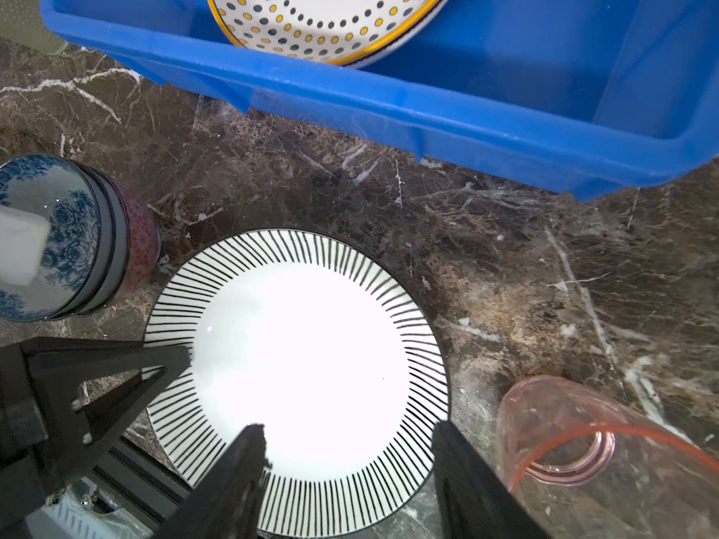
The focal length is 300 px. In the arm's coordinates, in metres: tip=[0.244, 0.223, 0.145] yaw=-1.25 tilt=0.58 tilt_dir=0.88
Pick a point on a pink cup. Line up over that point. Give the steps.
Pink cup: pixel (595, 448)
Spot straight below the gripper: (401, 351)
Gap right in the image ≈ 0.116 m
Gap up in the image ≈ -0.053 m
Image right, in the arm's axes = (cos(yaw), sin(yaw)) = (cos(-1.25), sin(-1.25)) = (0.315, -0.949)
Image up, in the arm's axes = (-sin(yaw), cos(yaw)) = (0.949, 0.315)
Move = gap right × image right + gap up × image up = 0.116 × (0.315, -0.949) + (-0.053) × (0.949, 0.315) = (-0.014, -0.127) m
New position = tip + move = (0.244, 0.223) + (-0.014, -0.127) = (0.230, 0.096) m
Length of the move = √((-0.014)² + (-0.127)²) = 0.128 m
Lined up before the move (within 0.02 m)? 0.128 ≥ 0.02, so no
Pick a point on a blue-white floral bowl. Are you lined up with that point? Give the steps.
Blue-white floral bowl: pixel (76, 237)
Spot straight below the gripper: (401, 351)
Gap right in the image ≈ -0.218 m
Gap up in the image ≈ 0.071 m
Image right, in the arm's axes = (cos(yaw), sin(yaw)) = (cos(-1.25), sin(-1.25)) = (0.315, -0.949)
Image up, in the arm's axes = (-sin(yaw), cos(yaw)) = (0.949, 0.315)
Move = gap right × image right + gap up × image up = -0.218 × (0.315, -0.949) + 0.071 × (0.949, 0.315) = (-0.001, 0.229) m
New position = tip + move = (0.244, 0.223) + (-0.001, 0.229) = (0.243, 0.452) m
Length of the move = √((-0.001)² + 0.229²) = 0.229 m
Lined up (within 0.02 m)? 0.229 ≥ 0.02, so no
